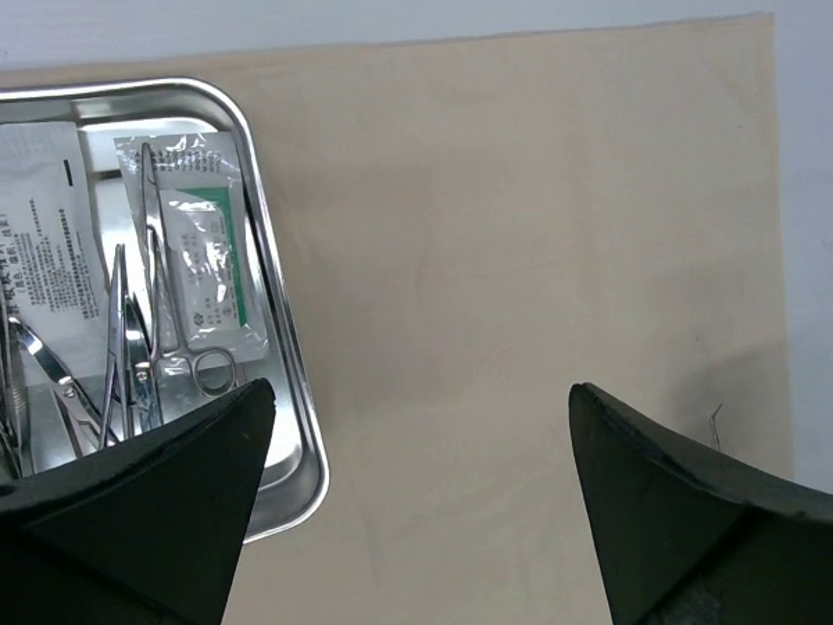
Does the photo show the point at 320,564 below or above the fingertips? The point at 320,564 appears below the fingertips in the photo.
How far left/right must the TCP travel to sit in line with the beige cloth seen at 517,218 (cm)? Best guess: 5.4 cm right.
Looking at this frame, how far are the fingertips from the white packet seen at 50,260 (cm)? Looks like 23.4 cm.
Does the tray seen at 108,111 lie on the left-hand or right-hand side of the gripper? The answer is left.
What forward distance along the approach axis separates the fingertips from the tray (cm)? 17.0 cm ahead.
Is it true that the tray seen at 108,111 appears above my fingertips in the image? Yes.
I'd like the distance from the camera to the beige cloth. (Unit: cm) The beige cloth sits about 37.7 cm away.
